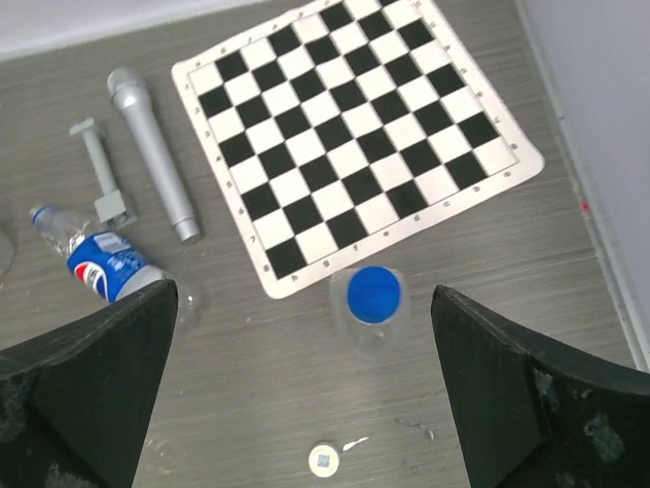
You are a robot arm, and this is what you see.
**Question:** What's the spatial distance between the white cap at (x=324, y=459) and the blue cap at (x=375, y=287), in mm?
**Answer:** About 253 mm.

**Question:** What's the minimum gripper opening that fits around the blue cap at (x=375, y=287), in mm?
**Answer:** About 30 mm.

**Question:** Along the viewing direction, how far away is the blue cap at (x=375, y=287), in mm?
**Answer:** About 255 mm.

**Question:** Range to the white cap at (x=324, y=459), in mm?
**Answer:** About 427 mm.

